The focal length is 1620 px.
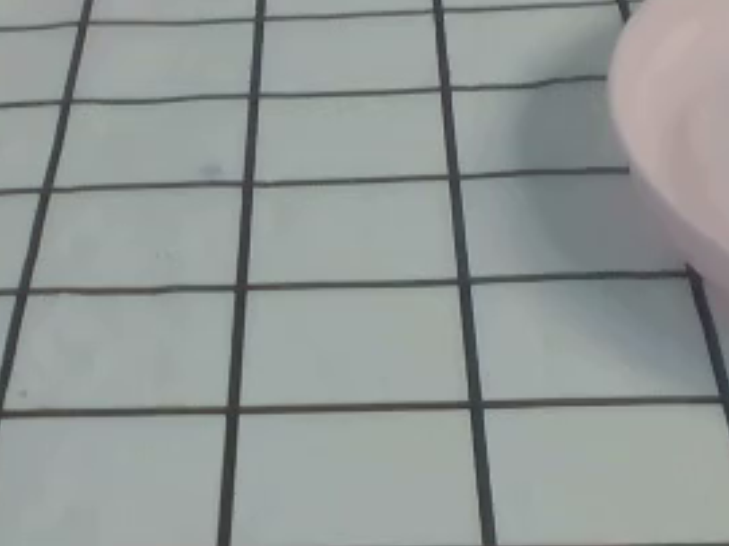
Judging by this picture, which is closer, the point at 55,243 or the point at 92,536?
the point at 92,536

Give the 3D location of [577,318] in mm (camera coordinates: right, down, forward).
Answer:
(43, 10, 339)

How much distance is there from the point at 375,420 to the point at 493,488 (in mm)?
29

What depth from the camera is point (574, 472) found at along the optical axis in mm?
303

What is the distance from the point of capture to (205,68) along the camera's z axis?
0.426m

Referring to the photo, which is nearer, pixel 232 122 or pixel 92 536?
pixel 92 536

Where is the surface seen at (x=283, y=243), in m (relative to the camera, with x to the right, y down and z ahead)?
(-0.018, -0.007, 0.364)

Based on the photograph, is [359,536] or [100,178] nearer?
[359,536]

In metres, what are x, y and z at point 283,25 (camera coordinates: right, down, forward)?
(-0.022, -0.066, 0.442)

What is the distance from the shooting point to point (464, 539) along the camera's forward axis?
0.954 ft

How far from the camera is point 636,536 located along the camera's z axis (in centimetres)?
29.0

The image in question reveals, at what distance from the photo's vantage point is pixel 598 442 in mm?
310

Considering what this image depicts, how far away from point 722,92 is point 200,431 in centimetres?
15.7

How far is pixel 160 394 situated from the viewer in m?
0.325

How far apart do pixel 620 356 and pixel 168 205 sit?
0.368 ft

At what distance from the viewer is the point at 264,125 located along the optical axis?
0.403 m

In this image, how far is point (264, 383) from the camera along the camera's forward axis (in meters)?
0.326

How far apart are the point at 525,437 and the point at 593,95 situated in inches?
4.86

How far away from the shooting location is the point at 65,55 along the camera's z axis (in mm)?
433

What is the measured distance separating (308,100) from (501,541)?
0.156 meters

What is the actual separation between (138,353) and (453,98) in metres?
0.117
